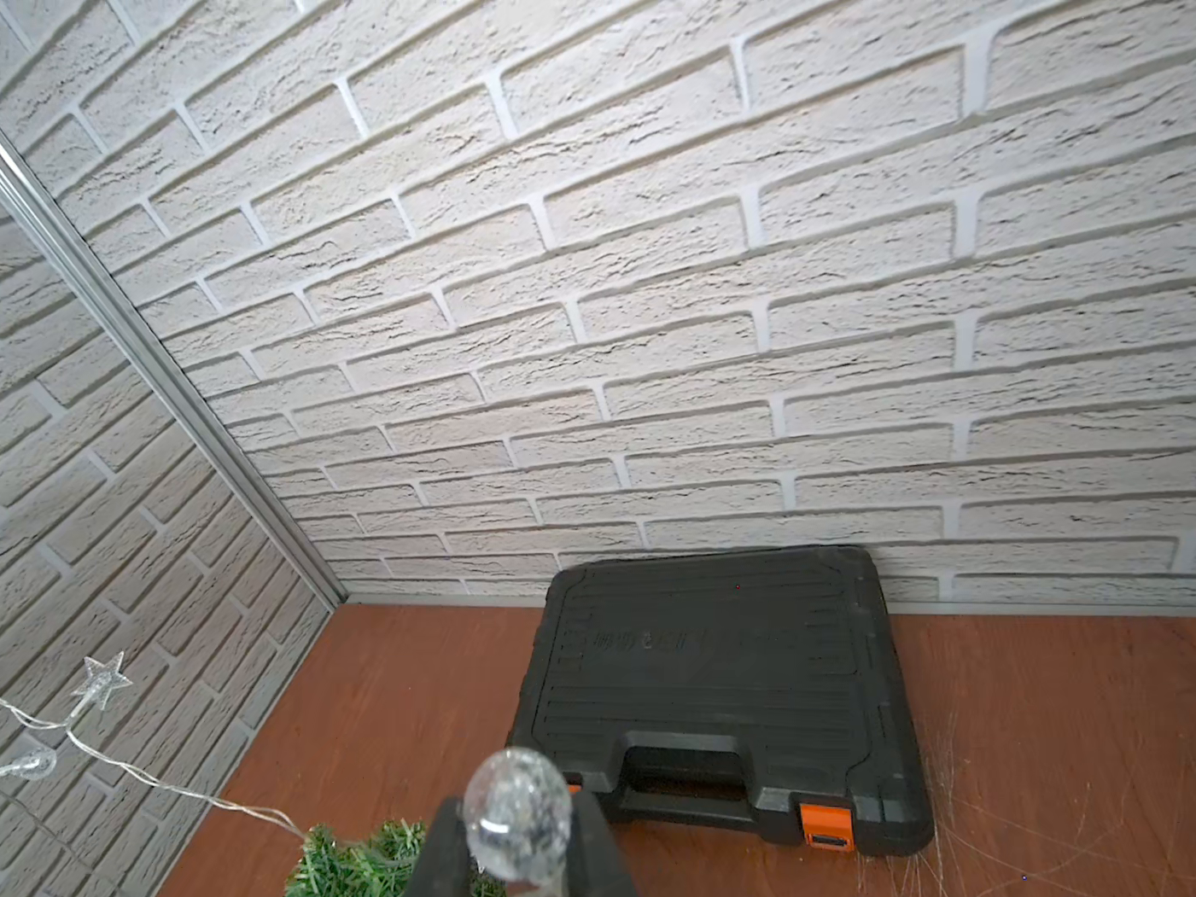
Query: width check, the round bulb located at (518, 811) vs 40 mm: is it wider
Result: no
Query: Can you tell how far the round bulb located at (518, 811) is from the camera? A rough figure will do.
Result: 9 cm
